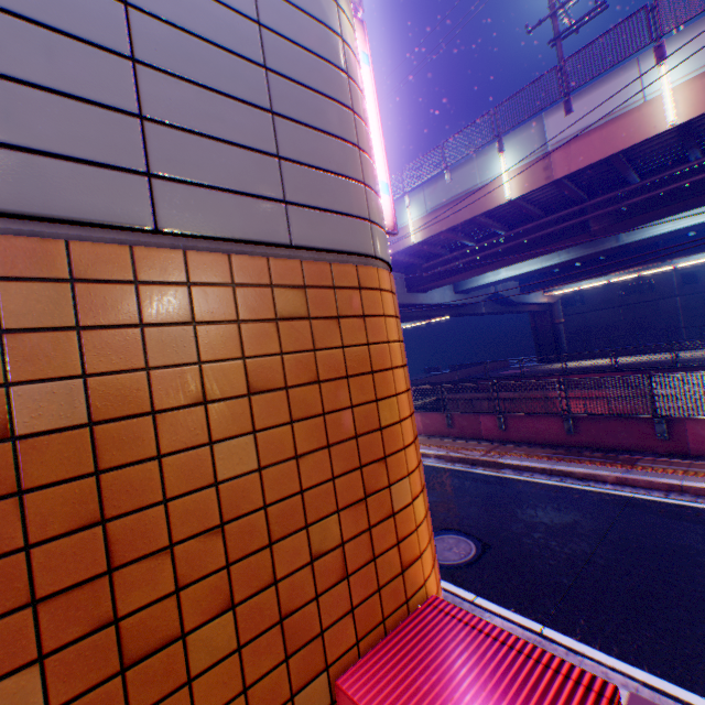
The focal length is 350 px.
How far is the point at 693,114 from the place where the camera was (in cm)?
1020

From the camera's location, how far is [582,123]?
1221 centimetres

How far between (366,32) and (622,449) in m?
12.1

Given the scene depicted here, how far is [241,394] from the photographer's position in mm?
1814

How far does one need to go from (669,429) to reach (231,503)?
480 inches

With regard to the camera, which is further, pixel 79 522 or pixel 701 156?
pixel 701 156

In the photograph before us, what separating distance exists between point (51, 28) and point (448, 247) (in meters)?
20.4

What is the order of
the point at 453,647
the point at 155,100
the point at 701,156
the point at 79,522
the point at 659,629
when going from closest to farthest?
the point at 79,522
the point at 155,100
the point at 453,647
the point at 659,629
the point at 701,156

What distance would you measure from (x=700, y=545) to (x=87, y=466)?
892cm

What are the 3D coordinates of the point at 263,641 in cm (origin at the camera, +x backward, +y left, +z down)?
(-174, 44, 143)

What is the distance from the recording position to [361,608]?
7.02 feet

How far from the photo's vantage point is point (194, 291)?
1.72m

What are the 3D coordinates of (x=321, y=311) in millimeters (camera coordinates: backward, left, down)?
(-2199, 196, -258)

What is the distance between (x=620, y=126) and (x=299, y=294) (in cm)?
1478

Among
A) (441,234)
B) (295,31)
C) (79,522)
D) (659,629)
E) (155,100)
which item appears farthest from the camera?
(441,234)

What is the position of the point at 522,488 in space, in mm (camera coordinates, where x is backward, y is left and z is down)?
(-9398, -4538, 3627)

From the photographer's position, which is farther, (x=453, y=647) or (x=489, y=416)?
(x=489, y=416)

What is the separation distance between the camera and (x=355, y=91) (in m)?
2.70

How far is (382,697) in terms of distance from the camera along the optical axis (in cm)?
181

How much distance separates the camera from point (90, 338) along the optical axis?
1.44 meters

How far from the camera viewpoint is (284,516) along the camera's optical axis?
1.89m

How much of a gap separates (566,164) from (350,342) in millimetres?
14582
